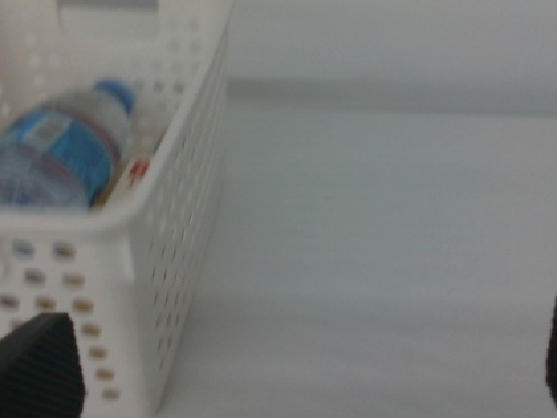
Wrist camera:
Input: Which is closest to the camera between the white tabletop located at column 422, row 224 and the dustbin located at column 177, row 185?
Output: the dustbin
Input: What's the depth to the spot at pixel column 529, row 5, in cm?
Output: about 55.9 cm
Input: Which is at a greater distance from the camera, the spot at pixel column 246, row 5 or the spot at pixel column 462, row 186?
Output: the spot at pixel column 246, row 5
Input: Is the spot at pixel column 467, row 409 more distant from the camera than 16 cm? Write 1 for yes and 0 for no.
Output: 1
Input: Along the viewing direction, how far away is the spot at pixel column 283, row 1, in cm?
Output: about 57.6 cm
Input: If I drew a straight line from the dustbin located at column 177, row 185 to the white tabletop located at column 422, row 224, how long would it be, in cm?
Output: about 23.4 cm
